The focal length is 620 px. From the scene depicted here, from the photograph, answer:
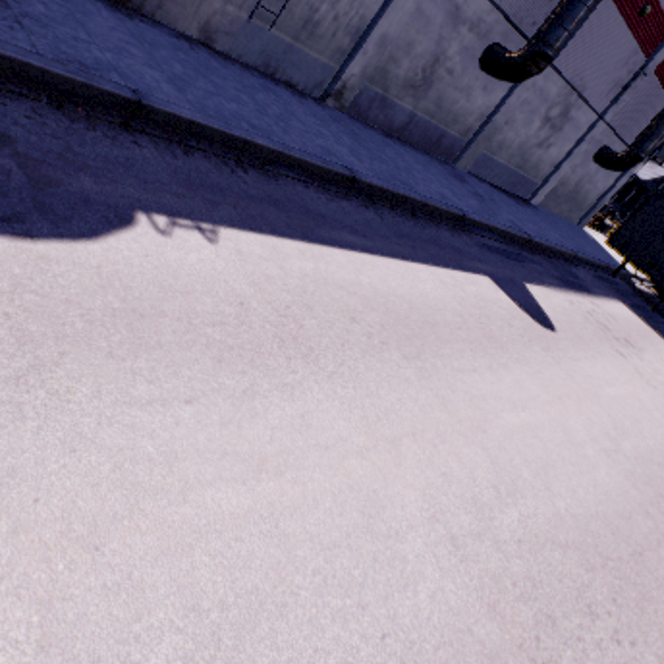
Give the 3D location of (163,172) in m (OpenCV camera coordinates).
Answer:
(-2.08, -1.99, 7.44)

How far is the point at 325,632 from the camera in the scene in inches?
157

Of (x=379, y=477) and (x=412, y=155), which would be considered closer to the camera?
(x=379, y=477)

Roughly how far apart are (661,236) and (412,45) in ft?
42.5

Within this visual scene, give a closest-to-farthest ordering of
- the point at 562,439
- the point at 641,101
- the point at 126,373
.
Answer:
1. the point at 126,373
2. the point at 562,439
3. the point at 641,101

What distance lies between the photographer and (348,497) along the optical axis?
199 inches

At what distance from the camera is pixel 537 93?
22.6 meters

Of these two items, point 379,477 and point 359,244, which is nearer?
point 379,477

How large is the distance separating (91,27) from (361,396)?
731cm

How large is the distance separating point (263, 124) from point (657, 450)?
9.05 m

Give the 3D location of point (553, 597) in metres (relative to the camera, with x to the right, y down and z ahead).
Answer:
(1.94, 2.28, 5.75)

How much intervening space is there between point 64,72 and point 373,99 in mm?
11976

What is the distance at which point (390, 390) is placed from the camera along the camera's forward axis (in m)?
6.79

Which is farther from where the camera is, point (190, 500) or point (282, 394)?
point (282, 394)

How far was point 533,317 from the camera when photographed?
13102 millimetres

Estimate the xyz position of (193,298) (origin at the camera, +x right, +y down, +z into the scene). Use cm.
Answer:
(-129, -34, 580)

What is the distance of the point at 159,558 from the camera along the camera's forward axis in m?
3.66

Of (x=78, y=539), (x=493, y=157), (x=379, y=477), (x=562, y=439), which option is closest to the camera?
(x=78, y=539)

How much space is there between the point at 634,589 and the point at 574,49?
20.8 m

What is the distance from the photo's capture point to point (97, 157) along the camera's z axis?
6.71 m

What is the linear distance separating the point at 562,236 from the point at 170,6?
764 inches

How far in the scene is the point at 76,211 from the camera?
568cm

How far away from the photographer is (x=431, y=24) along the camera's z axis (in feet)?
54.5
